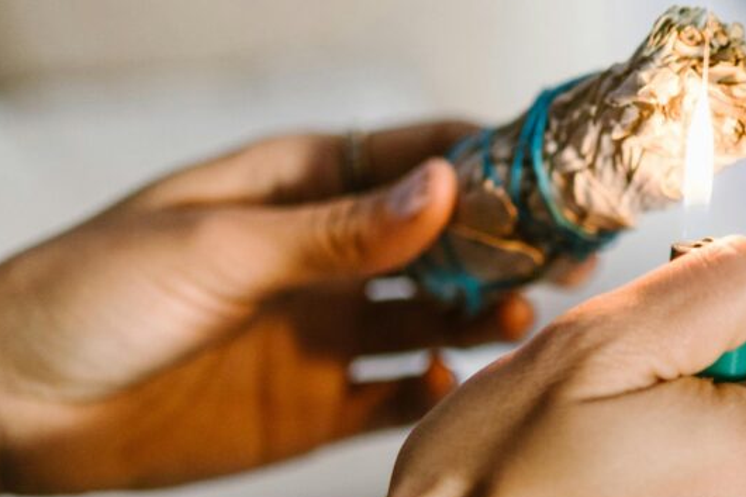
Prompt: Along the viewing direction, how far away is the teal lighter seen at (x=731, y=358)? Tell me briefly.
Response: Along the camera's viewing axis, the teal lighter seen at (x=731, y=358) is 36.1 centimeters out.

